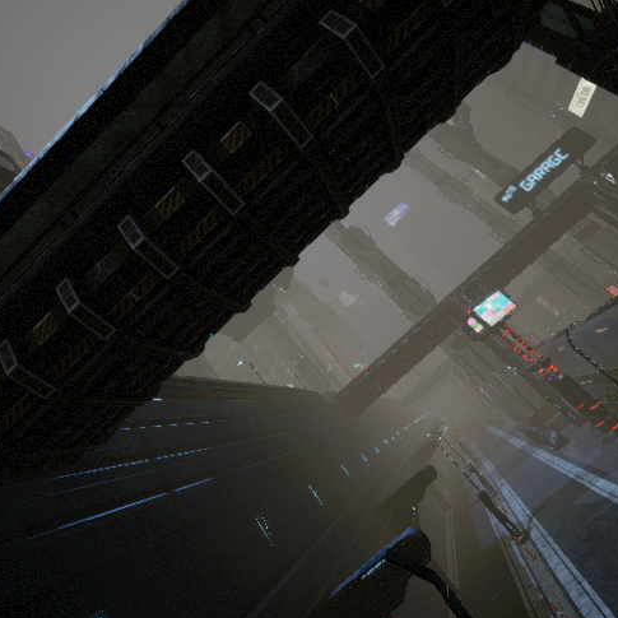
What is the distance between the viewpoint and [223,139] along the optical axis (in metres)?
5.59

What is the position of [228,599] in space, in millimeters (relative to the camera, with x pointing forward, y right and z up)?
(9446, -1841, -6473)

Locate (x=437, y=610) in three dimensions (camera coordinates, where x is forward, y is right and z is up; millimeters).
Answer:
(19552, 5615, -13354)

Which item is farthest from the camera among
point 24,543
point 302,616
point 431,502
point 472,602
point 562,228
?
point 431,502

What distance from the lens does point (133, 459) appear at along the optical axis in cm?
989

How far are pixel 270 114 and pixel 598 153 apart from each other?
94.6 meters

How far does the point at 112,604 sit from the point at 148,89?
8.41 meters

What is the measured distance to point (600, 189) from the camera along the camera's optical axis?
3227cm

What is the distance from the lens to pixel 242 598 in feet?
32.3

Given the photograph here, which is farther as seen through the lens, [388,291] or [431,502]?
[388,291]

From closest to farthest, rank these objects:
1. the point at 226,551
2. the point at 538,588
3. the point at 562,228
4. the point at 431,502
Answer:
the point at 226,551 → the point at 538,588 → the point at 562,228 → the point at 431,502

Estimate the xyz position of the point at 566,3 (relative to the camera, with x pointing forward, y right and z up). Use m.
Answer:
(6.79, 4.23, 5.08)

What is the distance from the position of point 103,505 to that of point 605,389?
3080 cm

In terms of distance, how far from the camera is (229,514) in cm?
1174

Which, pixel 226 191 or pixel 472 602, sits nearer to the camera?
pixel 226 191

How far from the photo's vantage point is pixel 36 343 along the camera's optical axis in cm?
583

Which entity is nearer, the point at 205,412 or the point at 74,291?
the point at 74,291

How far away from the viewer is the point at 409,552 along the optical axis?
10.7 metres

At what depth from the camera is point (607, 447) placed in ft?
75.8

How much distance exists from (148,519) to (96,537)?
1.45 meters

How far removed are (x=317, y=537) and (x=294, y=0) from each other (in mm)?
16267

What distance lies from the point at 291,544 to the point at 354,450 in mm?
15906

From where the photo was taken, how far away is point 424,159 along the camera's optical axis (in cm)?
5834
